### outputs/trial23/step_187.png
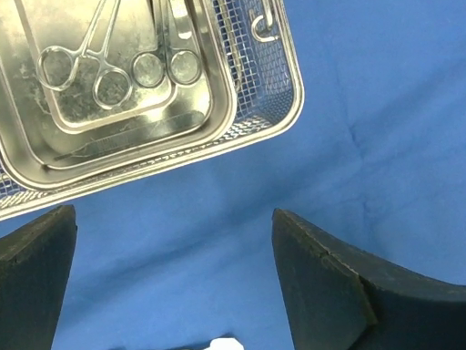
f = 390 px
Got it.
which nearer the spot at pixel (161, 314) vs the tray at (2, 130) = tray at (2, 130)
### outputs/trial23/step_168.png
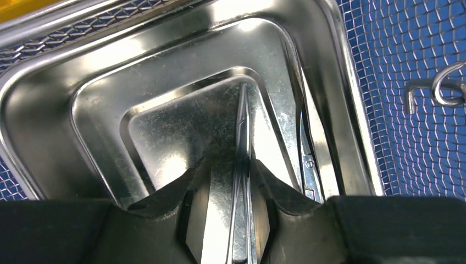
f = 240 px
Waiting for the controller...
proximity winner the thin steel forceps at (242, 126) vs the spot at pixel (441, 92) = spot at pixel (441, 92)
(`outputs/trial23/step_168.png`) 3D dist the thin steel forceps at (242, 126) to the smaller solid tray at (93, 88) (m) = 0.102
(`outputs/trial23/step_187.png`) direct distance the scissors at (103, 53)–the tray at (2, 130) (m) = 0.090
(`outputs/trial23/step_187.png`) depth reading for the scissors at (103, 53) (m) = 0.276
